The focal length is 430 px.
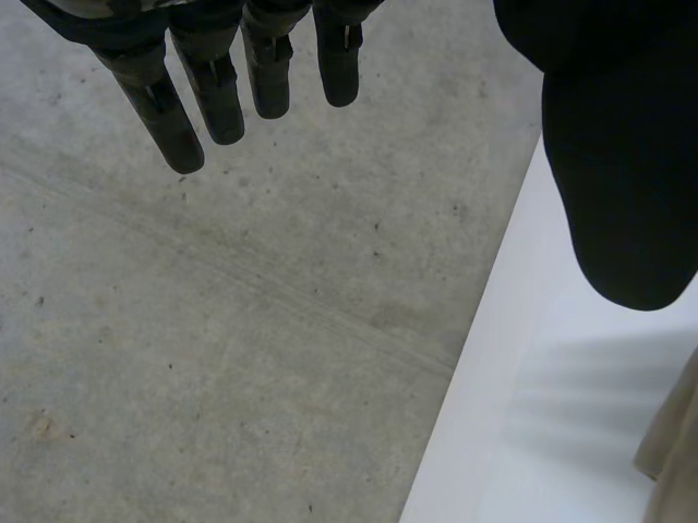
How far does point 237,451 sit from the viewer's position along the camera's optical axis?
487mm

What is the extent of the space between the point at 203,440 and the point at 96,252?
263mm

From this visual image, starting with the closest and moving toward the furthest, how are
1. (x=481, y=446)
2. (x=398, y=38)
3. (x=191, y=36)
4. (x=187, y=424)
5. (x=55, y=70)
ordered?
(x=191, y=36), (x=481, y=446), (x=187, y=424), (x=55, y=70), (x=398, y=38)

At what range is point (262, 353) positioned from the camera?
518 millimetres

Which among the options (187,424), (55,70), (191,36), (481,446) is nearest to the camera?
(191,36)

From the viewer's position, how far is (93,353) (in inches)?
19.40

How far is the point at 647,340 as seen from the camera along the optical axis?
244mm

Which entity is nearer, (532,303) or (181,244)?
(532,303)

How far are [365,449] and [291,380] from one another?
4.71 inches

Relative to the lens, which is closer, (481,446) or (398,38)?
(481,446)

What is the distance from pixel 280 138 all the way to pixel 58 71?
1.023 ft

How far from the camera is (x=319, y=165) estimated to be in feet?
1.937

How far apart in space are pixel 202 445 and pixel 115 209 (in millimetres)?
309

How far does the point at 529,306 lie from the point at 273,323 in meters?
0.294

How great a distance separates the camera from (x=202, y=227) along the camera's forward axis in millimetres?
547

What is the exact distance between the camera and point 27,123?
0.551 meters

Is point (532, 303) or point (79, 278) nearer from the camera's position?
point (532, 303)

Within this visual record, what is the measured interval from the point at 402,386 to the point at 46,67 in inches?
25.02

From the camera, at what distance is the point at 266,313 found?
53.1 centimetres

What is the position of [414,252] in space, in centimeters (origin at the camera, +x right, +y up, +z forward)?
(8.7, 1.7, 57.8)

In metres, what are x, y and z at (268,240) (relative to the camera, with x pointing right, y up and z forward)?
(-0.105, 0.032, 0.555)

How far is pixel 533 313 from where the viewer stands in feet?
1.304

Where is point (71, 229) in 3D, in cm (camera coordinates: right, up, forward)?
(-34.4, 4.4, 52.5)
